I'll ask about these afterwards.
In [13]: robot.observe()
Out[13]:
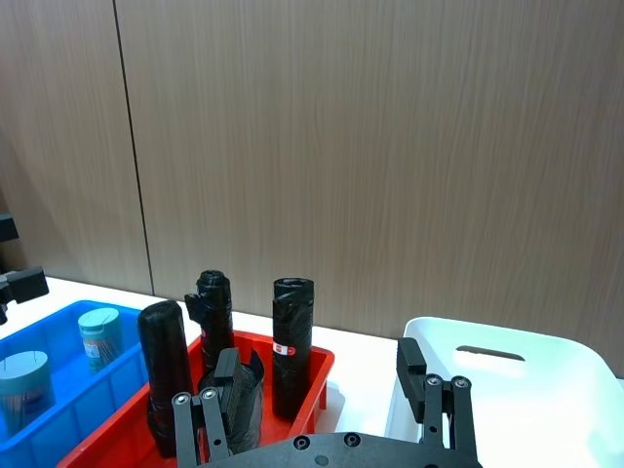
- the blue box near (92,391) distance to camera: 0.40 metres
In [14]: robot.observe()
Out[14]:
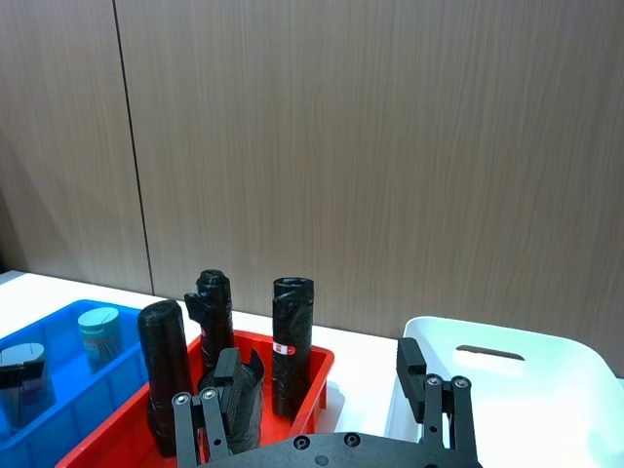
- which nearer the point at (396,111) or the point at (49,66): The point at (396,111)
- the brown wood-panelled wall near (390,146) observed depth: 0.53 metres
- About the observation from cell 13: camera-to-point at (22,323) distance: 0.65 metres
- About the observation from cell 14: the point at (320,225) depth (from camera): 0.60 metres
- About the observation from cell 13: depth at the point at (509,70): 0.46 metres
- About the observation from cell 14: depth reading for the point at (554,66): 0.44 metres
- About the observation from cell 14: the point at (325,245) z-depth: 0.60 metres
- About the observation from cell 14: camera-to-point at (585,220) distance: 0.48 metres
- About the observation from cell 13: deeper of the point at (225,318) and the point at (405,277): The point at (405,277)
